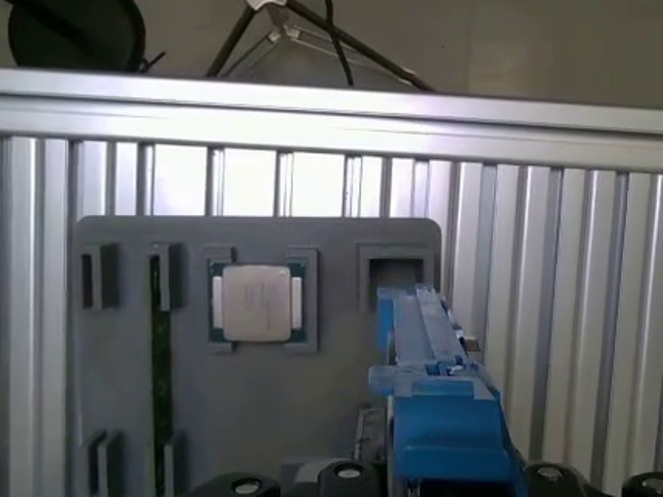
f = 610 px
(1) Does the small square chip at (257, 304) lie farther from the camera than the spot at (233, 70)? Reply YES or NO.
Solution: NO.
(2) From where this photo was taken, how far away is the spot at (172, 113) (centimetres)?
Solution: 35 cm.
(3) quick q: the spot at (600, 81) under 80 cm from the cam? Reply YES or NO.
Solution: NO.
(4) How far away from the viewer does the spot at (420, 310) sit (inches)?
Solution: 8 in.
